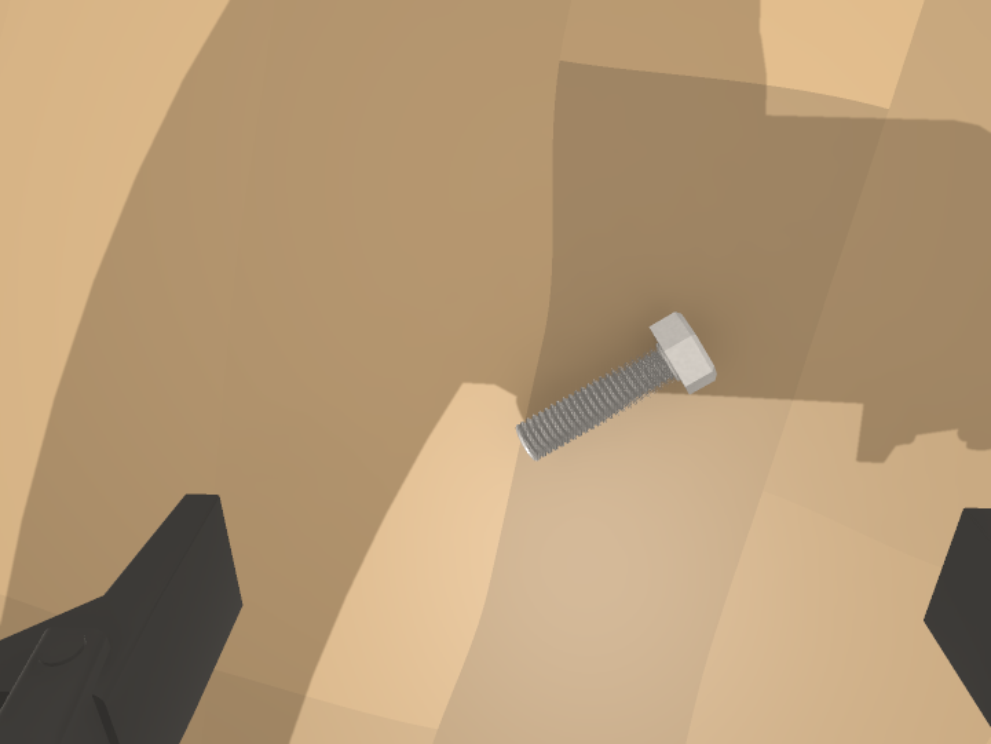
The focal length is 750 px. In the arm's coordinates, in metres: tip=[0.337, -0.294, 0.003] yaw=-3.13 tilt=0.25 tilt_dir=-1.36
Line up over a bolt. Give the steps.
Bolt: pixel (621, 389)
Spot straight below the gripper: (576, 474)
Offset right in the picture ≈ 0.007 m
Offset up in the picture ≈ 0.020 m
Picture right, in the arm's axes = (cos(yaw), sin(yaw)) = (cos(-3.13), sin(-3.13)) = (-1.000, -0.012)
Picture up, in the arm's axes = (-sin(yaw), cos(yaw)) = (0.012, -1.000)
Move = offset right * picture right + offset up * picture up = 0.007 * (-1.000, -0.012) + 0.020 * (0.012, -1.000) = (-0.007, -0.020) m
Goal = tip + move = (0.337, -0.294) + (-0.007, -0.020) = (0.330, -0.314) m
Distance to move = sqrt((-0.007)^2 + (-0.020)^2) = 0.021 m
Lined up already (within 0.02 m)? 0.021 >= 0.02, so no
